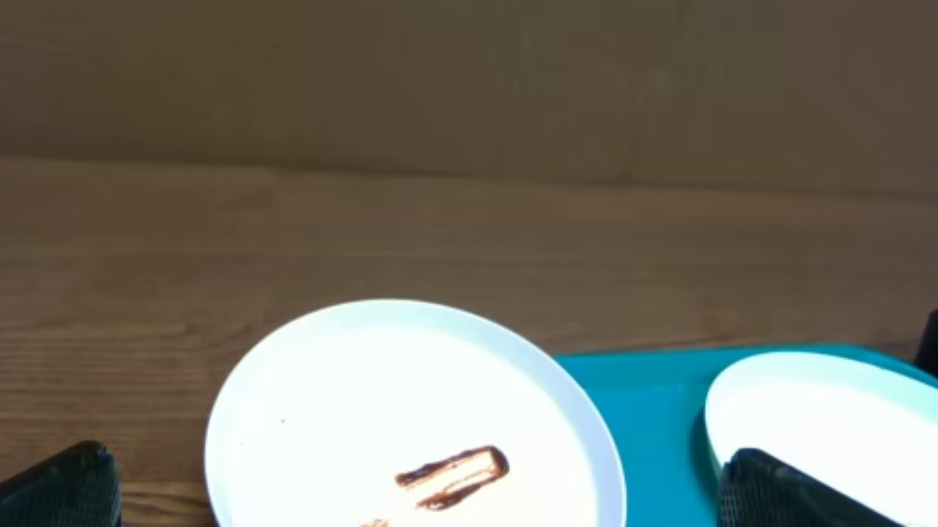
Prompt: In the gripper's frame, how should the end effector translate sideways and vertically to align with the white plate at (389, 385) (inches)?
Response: 0.6 in to the left, then 5.1 in down

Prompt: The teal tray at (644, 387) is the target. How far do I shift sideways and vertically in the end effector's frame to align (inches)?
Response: 5.1 in to the right, then 6.1 in down

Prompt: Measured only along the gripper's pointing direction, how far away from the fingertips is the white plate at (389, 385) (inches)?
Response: approx. 7.4 in

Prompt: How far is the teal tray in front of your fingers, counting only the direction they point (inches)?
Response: approx. 8.7 in

